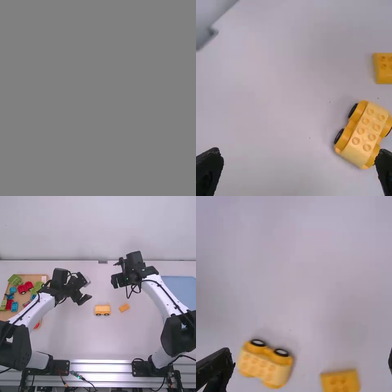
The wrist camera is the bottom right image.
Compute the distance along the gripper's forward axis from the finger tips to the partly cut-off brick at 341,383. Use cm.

9.7

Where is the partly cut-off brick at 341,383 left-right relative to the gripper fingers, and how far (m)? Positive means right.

+0.048

